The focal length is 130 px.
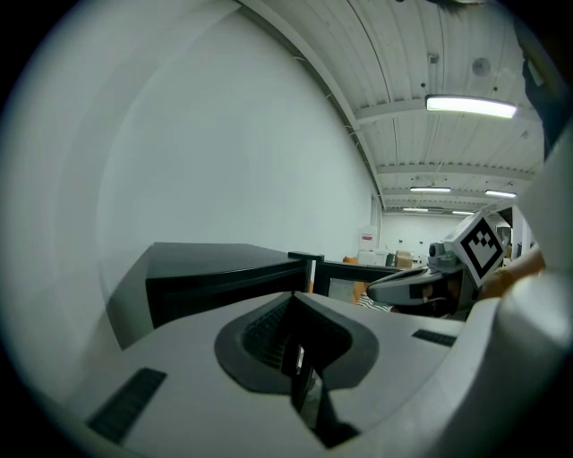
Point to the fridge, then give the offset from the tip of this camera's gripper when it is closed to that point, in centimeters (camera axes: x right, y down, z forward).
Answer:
[215, 267], offset (-12.8, 1.5, 9.9)

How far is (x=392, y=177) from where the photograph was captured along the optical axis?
3.074 metres

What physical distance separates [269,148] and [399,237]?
5.560 m

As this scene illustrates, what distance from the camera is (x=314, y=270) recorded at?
34.9cm

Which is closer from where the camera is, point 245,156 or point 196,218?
point 196,218

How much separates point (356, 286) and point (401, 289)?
22.1 cm

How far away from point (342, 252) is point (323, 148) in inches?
48.26

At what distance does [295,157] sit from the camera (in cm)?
83.1

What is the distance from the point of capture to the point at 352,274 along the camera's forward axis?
0.315 meters

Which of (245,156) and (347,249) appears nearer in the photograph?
(245,156)

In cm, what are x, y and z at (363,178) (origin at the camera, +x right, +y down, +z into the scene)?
(151.0, -98.1, 239.5)

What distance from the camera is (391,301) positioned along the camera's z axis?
0.138m

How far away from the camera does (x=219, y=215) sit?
50.9cm

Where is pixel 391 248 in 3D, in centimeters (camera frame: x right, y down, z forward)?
(390.4, 76.4, 429.0)

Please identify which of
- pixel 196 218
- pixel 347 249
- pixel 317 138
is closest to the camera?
pixel 196 218

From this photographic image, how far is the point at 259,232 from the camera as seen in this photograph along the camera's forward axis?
665 mm

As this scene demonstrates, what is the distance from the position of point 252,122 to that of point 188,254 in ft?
2.169

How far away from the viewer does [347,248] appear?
1798 millimetres
